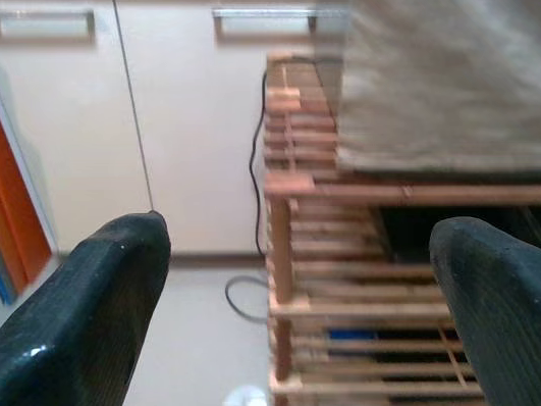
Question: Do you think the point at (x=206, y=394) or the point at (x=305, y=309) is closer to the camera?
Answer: That would be the point at (x=305, y=309).

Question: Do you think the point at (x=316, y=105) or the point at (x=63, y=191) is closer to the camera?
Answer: That would be the point at (x=316, y=105).

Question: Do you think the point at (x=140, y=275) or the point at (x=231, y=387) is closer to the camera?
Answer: That would be the point at (x=140, y=275).

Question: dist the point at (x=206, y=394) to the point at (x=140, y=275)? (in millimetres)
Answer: Straight line: 874 mm.

